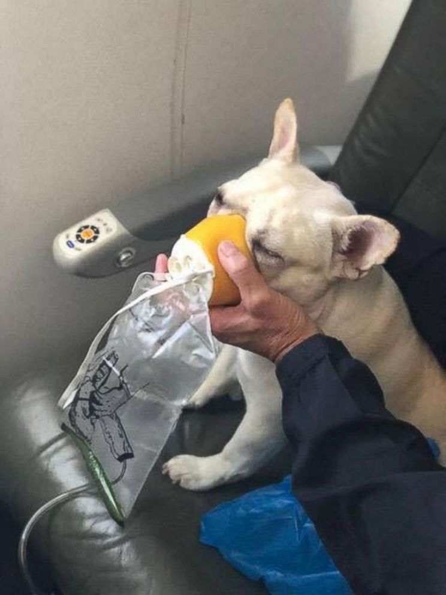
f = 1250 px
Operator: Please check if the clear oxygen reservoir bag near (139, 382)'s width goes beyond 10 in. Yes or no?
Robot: No
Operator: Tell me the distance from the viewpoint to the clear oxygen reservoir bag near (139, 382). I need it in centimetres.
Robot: 117.4 cm.
